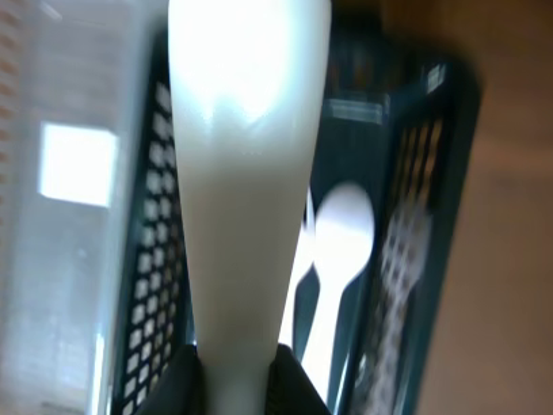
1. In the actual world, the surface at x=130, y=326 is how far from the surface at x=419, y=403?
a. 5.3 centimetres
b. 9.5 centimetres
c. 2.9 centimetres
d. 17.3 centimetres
d. 17.3 centimetres
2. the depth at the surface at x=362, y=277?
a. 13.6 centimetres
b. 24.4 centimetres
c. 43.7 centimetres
b. 24.4 centimetres
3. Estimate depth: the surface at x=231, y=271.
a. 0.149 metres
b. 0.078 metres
b. 0.078 metres
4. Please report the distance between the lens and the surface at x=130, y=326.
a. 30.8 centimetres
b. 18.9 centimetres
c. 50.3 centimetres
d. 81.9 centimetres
b. 18.9 centimetres
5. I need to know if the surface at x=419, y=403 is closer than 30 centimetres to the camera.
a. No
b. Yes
b. Yes
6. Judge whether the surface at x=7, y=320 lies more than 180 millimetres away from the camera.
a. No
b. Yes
b. Yes
